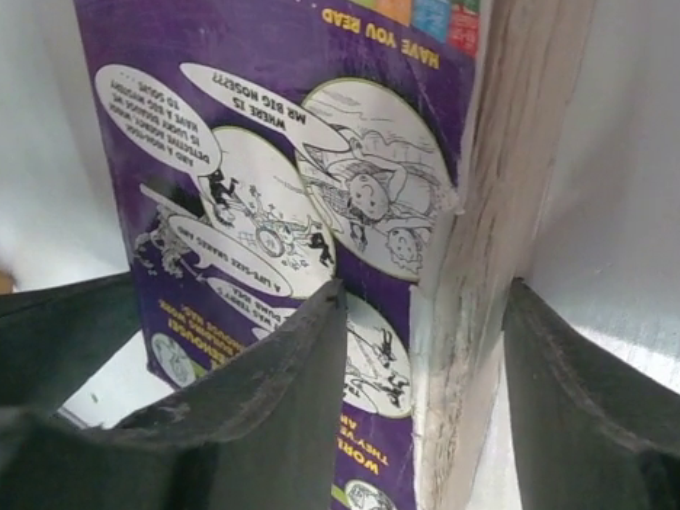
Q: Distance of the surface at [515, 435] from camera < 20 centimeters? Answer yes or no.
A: yes
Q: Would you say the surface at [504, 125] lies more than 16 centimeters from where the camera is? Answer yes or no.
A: no
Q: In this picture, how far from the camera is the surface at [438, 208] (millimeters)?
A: 114 millimeters
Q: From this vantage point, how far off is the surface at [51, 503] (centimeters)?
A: 4.0 centimeters
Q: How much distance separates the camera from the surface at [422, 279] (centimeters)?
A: 12.5 centimeters
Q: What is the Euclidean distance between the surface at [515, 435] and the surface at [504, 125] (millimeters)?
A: 62 millimeters
